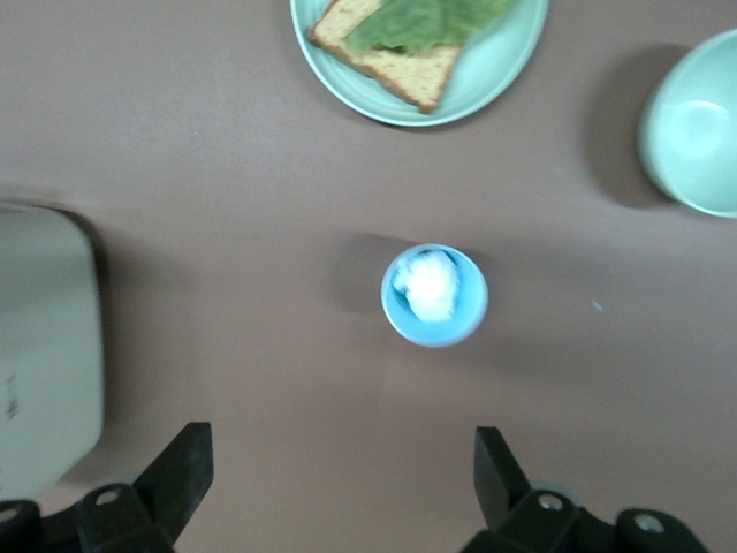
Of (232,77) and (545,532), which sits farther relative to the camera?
(232,77)

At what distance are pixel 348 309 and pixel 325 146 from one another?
14.8 centimetres

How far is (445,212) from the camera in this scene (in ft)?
1.309

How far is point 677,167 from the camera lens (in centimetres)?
37.2

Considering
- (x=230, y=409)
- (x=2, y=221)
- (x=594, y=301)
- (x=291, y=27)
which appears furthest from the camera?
(x=230, y=409)

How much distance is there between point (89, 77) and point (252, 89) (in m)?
0.142

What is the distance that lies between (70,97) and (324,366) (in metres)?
0.328

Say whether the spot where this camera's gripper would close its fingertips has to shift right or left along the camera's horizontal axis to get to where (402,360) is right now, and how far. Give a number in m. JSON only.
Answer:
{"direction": "right", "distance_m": 0.039}

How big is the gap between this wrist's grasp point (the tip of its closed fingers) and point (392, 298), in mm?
212

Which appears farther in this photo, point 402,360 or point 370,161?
point 402,360

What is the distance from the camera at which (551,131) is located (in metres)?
0.382

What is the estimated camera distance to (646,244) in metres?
0.400

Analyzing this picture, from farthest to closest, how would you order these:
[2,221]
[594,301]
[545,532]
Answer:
[594,301]
[2,221]
[545,532]

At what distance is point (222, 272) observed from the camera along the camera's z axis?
0.415 meters

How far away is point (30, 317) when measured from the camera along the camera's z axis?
32.7cm

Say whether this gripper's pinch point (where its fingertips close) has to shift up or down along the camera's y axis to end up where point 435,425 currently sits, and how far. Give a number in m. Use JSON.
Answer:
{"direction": "down", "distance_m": 0.081}

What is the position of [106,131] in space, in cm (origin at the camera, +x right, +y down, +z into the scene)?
(-23.4, -13.2, 39.0)

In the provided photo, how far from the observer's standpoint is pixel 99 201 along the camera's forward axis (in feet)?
1.323

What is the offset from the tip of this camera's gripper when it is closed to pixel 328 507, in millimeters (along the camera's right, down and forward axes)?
(-35, 175, 301)

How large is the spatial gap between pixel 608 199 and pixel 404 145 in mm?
187

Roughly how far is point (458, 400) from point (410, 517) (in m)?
0.142

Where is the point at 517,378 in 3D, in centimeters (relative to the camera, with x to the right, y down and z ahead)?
(14.1, 9.4, 43.0)

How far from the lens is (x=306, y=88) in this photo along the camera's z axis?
14.93 inches

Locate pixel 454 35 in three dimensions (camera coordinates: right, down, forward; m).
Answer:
(0.063, -0.190, 0.341)

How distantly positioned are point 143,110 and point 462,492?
1.557ft

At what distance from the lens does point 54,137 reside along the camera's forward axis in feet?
1.287
